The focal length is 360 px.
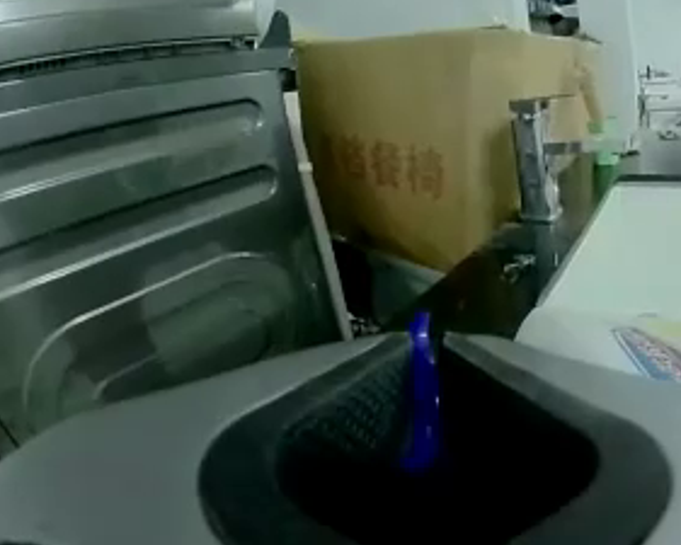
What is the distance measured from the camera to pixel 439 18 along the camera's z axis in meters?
0.95

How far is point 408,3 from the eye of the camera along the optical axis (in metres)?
1.00

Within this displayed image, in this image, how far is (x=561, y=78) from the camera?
1.636 ft

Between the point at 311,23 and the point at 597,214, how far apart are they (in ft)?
4.78

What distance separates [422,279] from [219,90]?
513mm

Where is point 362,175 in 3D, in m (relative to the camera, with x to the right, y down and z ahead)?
(0.040, -0.188, 0.707)

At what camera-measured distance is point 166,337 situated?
47.9cm

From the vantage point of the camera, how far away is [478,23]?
87.4 cm

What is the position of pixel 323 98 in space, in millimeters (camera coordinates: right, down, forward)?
(-44, -345, 686)

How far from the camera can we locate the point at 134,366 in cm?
46.0

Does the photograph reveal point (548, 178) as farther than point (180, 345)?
No

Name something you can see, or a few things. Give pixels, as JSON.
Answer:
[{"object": "blue cap", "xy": [422, 398]}]

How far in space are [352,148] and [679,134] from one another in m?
1.13

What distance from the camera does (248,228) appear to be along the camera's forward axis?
0.52m

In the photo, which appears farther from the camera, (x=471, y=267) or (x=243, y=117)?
(x=243, y=117)

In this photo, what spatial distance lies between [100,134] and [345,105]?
17.02 inches

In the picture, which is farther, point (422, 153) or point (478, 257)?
point (422, 153)

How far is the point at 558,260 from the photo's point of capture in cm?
38.0
